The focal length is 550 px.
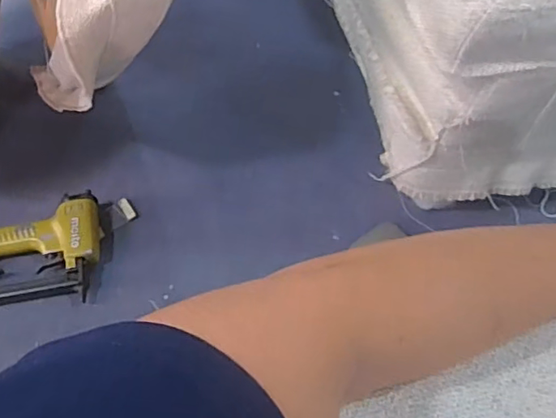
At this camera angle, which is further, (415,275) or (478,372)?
(478,372)

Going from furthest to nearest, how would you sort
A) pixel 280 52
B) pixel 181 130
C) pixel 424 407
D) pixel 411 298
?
pixel 280 52 → pixel 181 130 → pixel 424 407 → pixel 411 298

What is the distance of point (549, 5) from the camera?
45.8 cm

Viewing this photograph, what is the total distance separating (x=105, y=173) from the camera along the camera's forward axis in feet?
2.539

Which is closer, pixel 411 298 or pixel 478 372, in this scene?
pixel 411 298

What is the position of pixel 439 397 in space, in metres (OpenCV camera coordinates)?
(0.085, 0.099, 0.305)

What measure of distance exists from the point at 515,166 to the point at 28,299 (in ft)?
2.036

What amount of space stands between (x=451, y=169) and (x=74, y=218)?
0.472m

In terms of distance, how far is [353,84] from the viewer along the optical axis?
86.7 centimetres

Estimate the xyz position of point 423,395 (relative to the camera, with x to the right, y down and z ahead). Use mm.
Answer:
(76, 98, 304)

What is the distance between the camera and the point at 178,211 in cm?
74.3

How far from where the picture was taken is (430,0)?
50.7cm

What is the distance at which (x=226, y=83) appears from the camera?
843mm

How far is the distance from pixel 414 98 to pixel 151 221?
14.71 inches

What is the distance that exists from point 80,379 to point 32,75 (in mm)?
785

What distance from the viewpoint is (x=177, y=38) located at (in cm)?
89.7

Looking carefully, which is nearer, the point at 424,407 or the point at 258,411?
the point at 258,411

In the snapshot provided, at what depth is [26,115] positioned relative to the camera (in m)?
0.800

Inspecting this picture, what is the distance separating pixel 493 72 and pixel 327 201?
0.292 metres

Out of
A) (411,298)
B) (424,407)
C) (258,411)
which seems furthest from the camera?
(424,407)

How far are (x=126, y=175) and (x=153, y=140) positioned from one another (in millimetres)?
68

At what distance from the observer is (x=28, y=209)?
0.749m

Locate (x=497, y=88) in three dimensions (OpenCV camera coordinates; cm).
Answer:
(21.3, -11.9, 54.7)
